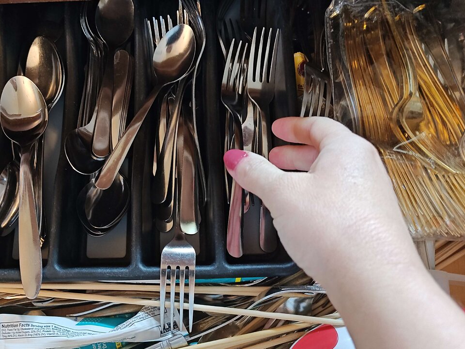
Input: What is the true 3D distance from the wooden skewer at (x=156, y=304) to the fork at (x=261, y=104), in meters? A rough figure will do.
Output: Around 0.17 meters.
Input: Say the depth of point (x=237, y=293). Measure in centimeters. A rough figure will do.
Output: Maybe 32 centimeters.
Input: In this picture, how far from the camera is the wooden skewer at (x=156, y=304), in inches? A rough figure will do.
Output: I'd say 12 inches.
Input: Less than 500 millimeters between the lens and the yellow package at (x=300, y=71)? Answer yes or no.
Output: Yes.
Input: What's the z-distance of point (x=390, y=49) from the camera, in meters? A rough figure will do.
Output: Somewhere near 0.30 meters.
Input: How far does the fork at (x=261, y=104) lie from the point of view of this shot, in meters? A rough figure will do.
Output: That's 0.31 meters.
